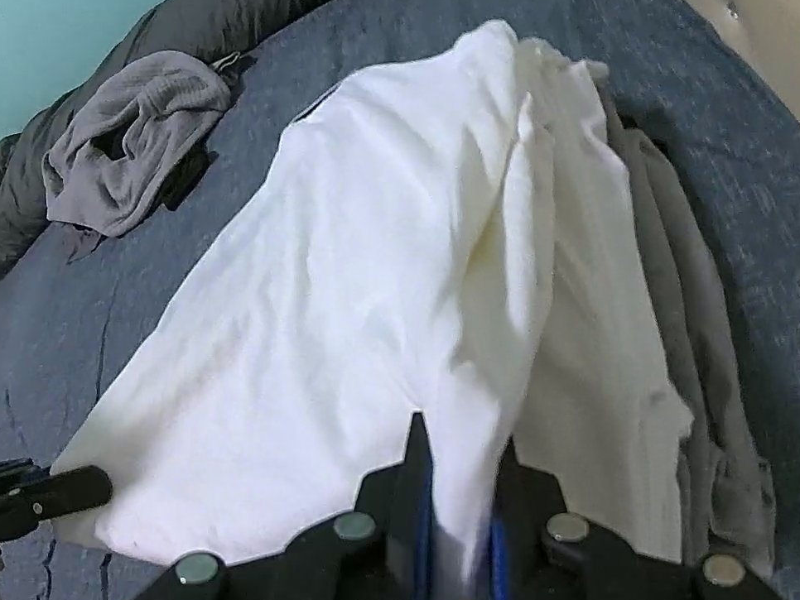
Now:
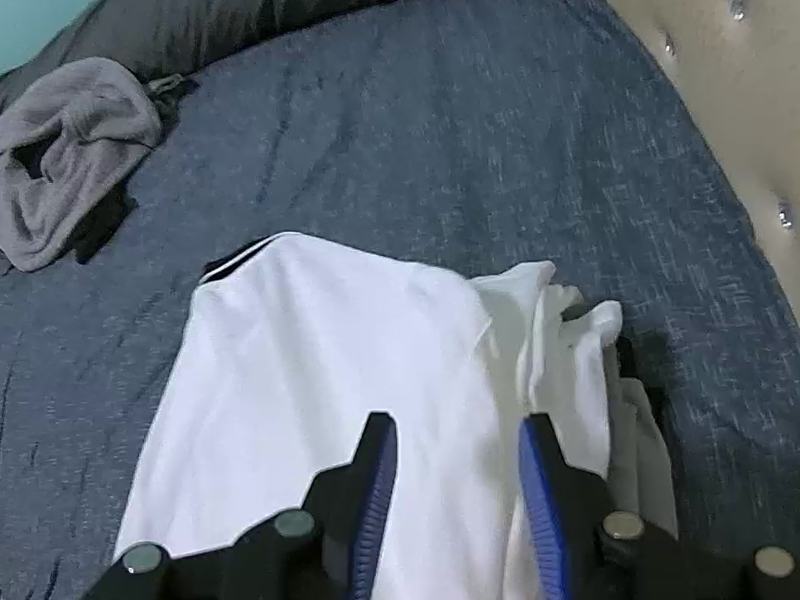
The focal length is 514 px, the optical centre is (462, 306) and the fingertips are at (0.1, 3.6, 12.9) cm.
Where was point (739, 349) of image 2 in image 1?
[720, 104]
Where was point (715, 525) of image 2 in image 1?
[732, 227]
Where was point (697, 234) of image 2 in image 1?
[673, 45]
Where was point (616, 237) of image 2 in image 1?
[611, 59]
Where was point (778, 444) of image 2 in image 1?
[766, 156]
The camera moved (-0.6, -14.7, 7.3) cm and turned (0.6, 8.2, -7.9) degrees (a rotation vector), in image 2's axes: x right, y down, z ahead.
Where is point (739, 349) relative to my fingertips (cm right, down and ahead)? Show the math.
Match in image 1: (720, 104)
Lens distortion: too large to triangulate
Estimated depth ≈ 27.9 cm
Right of the camera ≈ 16.8 cm
Down from the camera ≈ 2.6 cm
From the fingertips = (right, down, depth) - fingertips = (16.8, 2.6, 27.9) - (0.1, 3.6, 12.9) = (16.7, -1.0, 15.0) cm
Is that point where the fingertips would close? no
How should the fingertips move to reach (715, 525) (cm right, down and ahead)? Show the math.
Match in image 1: (732, 227)
Lens distortion: too large to triangulate
Estimated depth ≈ 24.0 cm
Right of the camera ≈ 14.0 cm
Down from the camera ≈ 12.1 cm
From the fingertips = (right, down, depth) - fingertips = (14.0, 12.1, 24.0) - (0.1, 3.6, 12.9) = (13.9, 8.5, 11.1) cm
Is that point where the fingertips would close? no
